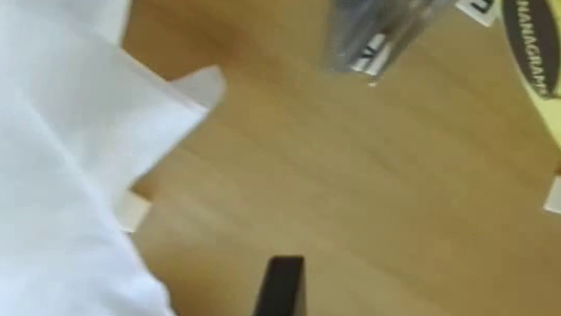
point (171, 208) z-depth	0.374 m
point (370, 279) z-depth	0.385 m
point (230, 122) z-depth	0.358 m
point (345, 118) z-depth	0.355 m
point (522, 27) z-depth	0.314 m
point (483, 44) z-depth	0.340 m
